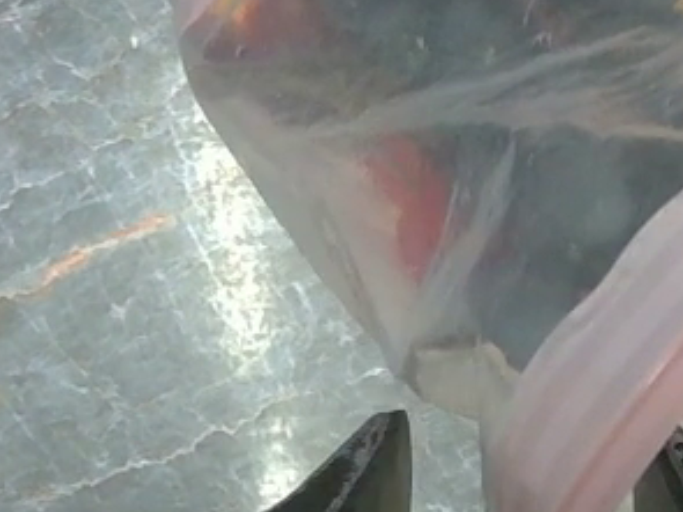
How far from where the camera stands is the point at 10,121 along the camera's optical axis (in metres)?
0.391

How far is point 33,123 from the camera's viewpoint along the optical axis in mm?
390

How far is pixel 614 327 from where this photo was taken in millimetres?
116

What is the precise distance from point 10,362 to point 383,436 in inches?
11.93

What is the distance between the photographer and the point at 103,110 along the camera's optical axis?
1.273 feet

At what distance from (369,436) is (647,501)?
0.038 m

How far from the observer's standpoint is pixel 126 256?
0.398m

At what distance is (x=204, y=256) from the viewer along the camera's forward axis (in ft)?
1.299

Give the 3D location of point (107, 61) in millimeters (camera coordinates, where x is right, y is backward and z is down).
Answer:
(-81, -384, -69)

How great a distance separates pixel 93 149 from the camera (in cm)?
39.1

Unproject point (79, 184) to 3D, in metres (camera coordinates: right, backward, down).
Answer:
(-0.093, -0.393, -0.026)

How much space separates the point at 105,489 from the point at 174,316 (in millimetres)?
77

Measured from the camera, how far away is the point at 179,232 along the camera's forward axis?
15.54 inches

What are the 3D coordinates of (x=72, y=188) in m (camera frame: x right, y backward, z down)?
(-0.095, -0.394, -0.024)

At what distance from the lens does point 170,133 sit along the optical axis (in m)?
0.388
